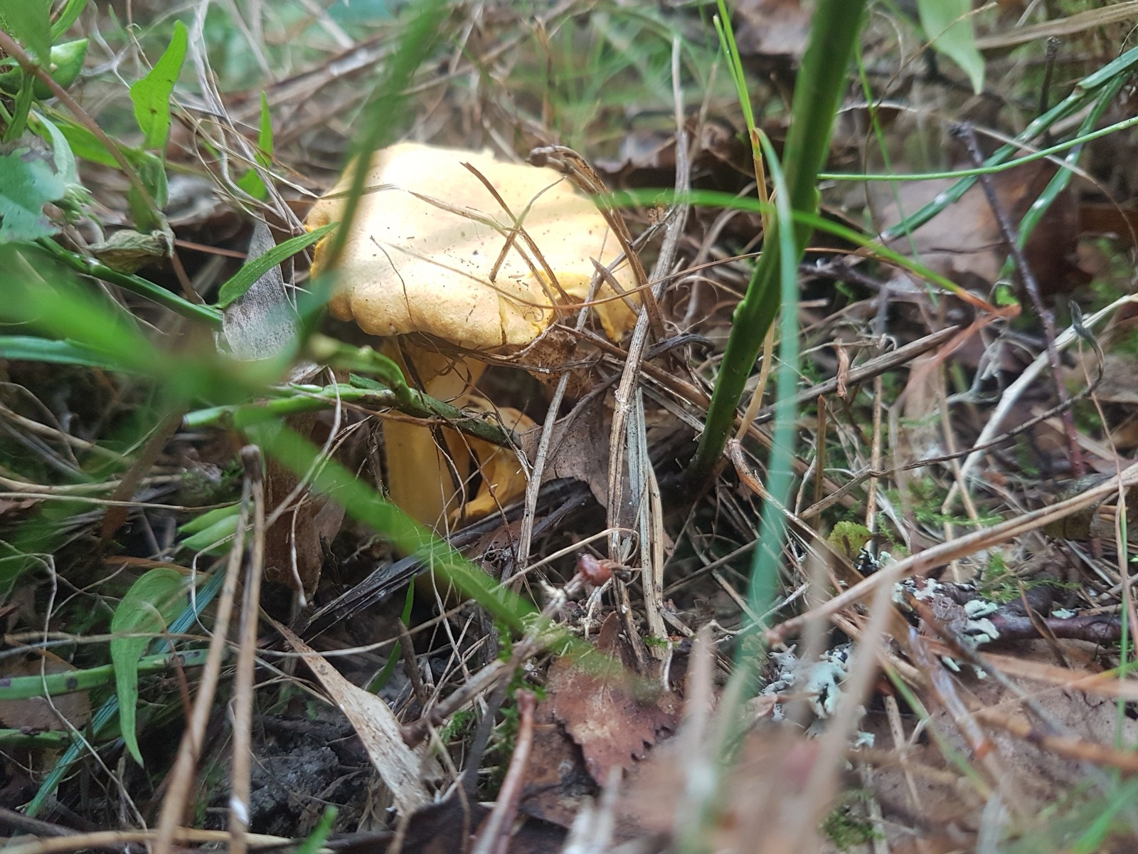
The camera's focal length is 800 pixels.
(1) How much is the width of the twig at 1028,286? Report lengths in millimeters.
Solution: Roughly 2 mm
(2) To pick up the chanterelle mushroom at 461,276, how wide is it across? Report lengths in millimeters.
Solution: Roughly 52 mm
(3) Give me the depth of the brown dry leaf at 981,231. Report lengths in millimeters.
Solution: Roughly 160 mm
